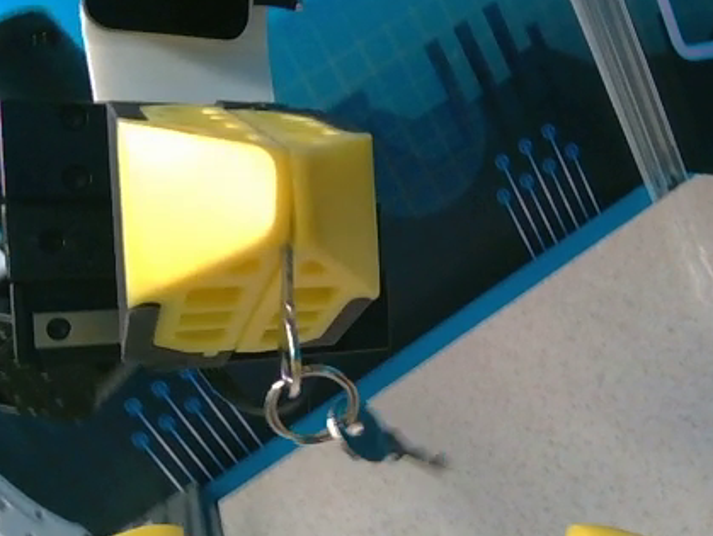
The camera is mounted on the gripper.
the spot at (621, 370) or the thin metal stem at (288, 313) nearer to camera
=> The thin metal stem at (288, 313)
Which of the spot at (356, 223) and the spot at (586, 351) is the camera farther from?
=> The spot at (586, 351)
